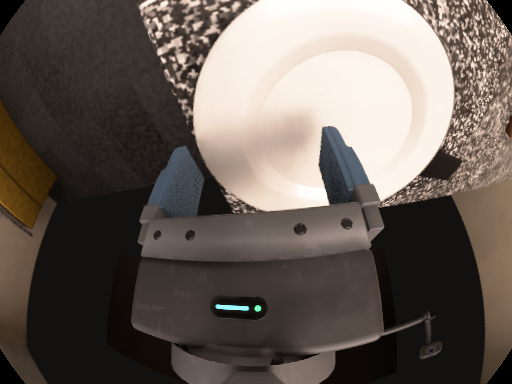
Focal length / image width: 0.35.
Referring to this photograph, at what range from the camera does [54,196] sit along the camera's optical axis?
6.766ft

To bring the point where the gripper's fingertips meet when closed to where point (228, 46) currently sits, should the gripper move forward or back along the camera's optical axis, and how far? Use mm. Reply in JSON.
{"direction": "back", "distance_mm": 47}

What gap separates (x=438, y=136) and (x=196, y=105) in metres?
0.24

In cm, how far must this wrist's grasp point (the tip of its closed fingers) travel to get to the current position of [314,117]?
6.0

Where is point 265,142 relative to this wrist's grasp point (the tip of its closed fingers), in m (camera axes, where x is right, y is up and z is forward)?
(0.009, 0.017, 0.030)

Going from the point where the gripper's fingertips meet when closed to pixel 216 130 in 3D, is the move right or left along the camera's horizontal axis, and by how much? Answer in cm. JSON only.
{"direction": "left", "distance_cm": 3.0}

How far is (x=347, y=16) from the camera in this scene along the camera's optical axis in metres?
0.06

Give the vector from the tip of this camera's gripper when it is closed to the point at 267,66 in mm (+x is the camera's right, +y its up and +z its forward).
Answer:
(8, 52, -34)

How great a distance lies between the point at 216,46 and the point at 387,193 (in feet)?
0.82

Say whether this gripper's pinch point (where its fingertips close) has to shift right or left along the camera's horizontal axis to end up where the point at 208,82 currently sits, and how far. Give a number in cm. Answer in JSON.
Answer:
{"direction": "left", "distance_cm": 3.1}

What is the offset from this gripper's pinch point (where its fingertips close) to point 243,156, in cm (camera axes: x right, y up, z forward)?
(-1.1, 0.5, 3.1)

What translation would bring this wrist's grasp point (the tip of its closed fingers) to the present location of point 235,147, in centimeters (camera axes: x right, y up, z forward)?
(-1.7, 1.1, 2.2)

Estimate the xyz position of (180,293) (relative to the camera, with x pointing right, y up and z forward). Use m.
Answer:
(-0.027, -0.036, 0.054)

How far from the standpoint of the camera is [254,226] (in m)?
0.07

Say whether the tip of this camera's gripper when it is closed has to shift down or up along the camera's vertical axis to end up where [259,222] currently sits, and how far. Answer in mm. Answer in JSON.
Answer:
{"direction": "down", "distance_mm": 39}

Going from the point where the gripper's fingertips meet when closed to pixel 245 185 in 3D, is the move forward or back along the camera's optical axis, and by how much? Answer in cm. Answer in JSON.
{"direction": "forward", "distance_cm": 6.2}

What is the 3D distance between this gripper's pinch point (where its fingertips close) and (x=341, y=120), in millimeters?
82

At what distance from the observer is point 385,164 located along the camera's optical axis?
173 mm

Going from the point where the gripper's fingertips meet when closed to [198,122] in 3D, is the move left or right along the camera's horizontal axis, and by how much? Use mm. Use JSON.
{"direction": "left", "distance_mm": 43}

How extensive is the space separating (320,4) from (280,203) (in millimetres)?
201
